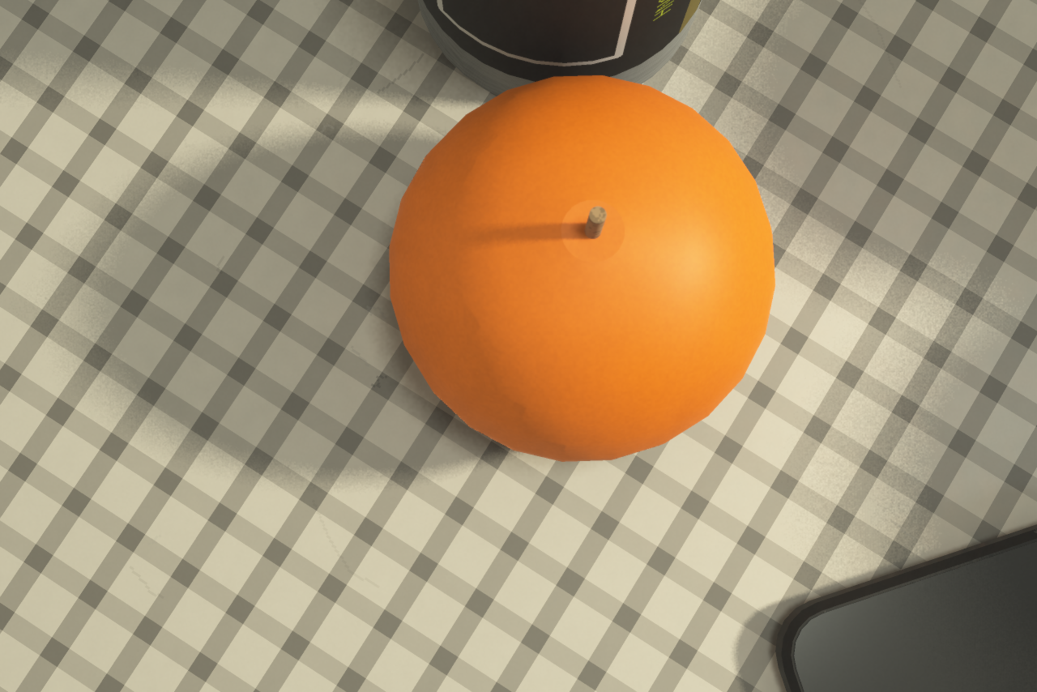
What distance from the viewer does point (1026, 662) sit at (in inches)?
8.91

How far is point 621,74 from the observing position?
235 mm

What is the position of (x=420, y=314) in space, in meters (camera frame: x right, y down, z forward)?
(-0.016, -0.005, 0.195)

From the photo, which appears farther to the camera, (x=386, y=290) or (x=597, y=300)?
(x=386, y=290)

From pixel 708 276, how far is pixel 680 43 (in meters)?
0.080

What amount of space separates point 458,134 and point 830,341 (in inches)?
3.57

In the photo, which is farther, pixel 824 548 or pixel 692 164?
pixel 824 548

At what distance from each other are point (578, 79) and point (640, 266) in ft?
0.127

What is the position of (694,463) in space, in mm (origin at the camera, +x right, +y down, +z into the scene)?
(35, 23, 239)

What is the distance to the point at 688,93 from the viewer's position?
0.249 metres

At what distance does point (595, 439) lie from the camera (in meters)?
0.195

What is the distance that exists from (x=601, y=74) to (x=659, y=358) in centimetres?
7.0

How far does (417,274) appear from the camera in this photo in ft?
0.633

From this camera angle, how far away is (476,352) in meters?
0.189

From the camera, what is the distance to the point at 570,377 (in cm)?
18.5

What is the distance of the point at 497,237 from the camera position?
184 mm

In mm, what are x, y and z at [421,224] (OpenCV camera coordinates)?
(-15, -19, 193)

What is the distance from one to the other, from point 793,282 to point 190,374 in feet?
0.399

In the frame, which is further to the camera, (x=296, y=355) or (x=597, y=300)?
(x=296, y=355)

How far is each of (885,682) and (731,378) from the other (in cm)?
7.1

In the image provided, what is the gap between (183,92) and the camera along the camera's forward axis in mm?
248
